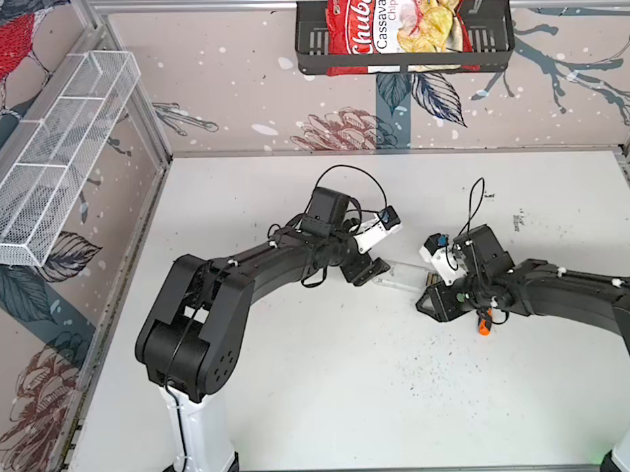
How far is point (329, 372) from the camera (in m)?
0.883
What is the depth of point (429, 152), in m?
1.280
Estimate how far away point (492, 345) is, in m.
0.919
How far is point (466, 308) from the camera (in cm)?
83.4
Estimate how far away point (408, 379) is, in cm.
87.4
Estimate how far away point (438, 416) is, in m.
0.836
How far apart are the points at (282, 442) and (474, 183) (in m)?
0.530
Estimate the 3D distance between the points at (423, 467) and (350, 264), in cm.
34.6
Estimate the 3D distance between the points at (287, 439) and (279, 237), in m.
0.357
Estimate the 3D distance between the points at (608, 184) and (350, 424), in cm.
80.9
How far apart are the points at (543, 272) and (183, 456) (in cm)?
51.6
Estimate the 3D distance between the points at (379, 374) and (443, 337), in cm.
14.1
